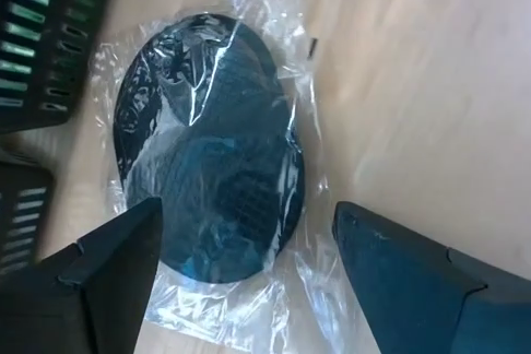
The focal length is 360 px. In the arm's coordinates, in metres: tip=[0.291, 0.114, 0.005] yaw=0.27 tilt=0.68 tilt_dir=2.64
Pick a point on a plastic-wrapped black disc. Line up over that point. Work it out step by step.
Plastic-wrapped black disc: at (207, 168)
Going straight down, the gripper lands at: (251, 222)
Offset right in the image ~ -0.013 m
Offset up in the image ~ 0.017 m
Image right, in the arm's axes = (cos(yaw), sin(yaw)) = (cos(0.27), sin(0.27)) = (0.964, 0.267)
Image up, in the arm's axes = (-sin(yaw), cos(yaw)) = (-0.267, 0.964)
Move = offset right * image right + offset up * image up = -0.013 * (0.964, 0.267) + 0.017 * (-0.267, 0.964) = (-0.017, 0.013) m
New position = tip + move = (0.291, 0.114) + (-0.017, 0.013) = (0.274, 0.127) m
Distance to move = sqrt((-0.017)**2 + 0.013**2) = 0.021 m
Lined up already (within 0.02 m)? 0.021 >= 0.02, so no
